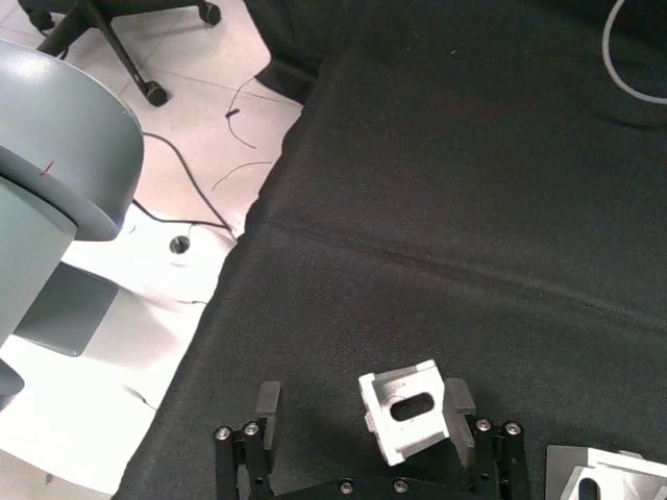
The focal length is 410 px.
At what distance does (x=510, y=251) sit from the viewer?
0.748ft

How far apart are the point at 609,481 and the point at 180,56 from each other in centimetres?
155.6

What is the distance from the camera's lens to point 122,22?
147.3 centimetres

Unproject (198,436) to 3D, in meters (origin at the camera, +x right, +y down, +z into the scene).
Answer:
(-0.065, 0.091, 0.199)

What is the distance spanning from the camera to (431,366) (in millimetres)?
197

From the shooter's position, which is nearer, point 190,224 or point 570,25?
point 570,25

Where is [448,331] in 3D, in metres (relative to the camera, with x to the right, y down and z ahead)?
(0.060, 0.042, 0.212)

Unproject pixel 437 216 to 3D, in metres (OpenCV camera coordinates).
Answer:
(0.061, -0.020, 0.239)

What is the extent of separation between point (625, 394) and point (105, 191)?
0.32 metres

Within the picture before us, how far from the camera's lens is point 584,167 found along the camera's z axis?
0.809ft

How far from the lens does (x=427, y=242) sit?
0.764 ft

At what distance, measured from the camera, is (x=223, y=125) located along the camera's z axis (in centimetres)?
124.7

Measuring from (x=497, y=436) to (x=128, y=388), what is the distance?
565 mm

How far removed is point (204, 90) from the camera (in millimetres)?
1310

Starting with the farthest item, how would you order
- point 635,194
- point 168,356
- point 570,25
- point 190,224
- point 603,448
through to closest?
1. point 190,224
2. point 168,356
3. point 570,25
4. point 635,194
5. point 603,448

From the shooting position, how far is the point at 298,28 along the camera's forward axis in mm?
1076

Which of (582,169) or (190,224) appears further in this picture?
(190,224)

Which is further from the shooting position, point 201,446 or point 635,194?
point 635,194

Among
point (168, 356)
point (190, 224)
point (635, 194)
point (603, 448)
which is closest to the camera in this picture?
point (603, 448)

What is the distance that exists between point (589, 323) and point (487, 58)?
189 millimetres

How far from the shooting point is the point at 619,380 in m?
0.20

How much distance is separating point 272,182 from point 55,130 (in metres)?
0.14

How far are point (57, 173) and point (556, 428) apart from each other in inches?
12.02
